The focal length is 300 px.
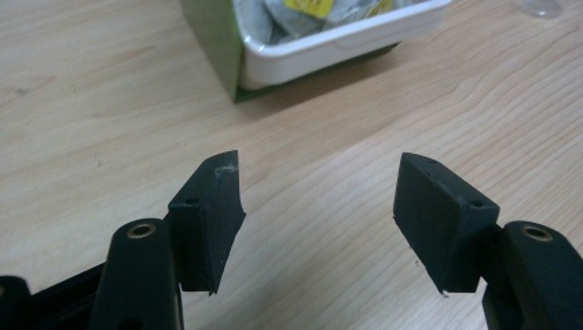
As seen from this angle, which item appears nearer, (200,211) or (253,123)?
(200,211)

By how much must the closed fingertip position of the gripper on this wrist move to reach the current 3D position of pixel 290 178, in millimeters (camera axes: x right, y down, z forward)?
(-10, 0, 68)

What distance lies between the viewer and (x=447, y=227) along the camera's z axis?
76 millimetres

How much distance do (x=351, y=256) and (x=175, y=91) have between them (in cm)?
16.2

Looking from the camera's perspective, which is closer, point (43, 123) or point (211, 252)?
point (211, 252)

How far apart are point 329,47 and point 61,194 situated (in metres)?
0.170

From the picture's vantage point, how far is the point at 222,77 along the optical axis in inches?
8.19

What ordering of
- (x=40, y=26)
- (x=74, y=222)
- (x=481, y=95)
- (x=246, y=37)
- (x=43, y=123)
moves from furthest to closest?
1. (x=40, y=26)
2. (x=481, y=95)
3. (x=43, y=123)
4. (x=74, y=222)
5. (x=246, y=37)

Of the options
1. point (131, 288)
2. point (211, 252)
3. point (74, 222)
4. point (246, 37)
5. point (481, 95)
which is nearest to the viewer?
point (131, 288)

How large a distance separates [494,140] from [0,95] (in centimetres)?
33.9

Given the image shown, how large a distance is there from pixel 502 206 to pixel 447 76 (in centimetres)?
11.0

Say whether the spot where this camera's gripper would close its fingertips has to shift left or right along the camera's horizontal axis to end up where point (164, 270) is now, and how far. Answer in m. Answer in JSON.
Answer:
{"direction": "left", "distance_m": 0.034}

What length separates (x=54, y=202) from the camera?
0.166 metres

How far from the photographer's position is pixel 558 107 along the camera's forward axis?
0.217 m

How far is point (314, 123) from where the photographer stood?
0.670 ft

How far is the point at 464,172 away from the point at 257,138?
133 millimetres

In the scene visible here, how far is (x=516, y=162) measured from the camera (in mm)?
191

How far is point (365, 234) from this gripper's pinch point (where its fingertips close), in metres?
0.067

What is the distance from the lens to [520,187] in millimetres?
182

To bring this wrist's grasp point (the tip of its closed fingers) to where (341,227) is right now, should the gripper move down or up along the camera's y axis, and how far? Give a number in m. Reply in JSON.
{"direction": "down", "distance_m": 0.027}

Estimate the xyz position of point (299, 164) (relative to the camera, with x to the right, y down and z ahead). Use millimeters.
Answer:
(5, -1, 187)

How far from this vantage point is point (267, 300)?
0.146 meters

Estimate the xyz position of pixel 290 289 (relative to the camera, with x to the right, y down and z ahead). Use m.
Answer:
(0.000, 0.062, 0.149)

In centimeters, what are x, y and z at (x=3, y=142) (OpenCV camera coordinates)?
(-17.9, -1.4, 18.5)

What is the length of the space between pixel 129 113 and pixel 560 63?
1.101 ft

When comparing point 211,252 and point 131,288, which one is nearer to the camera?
point 131,288

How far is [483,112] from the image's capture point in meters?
0.213
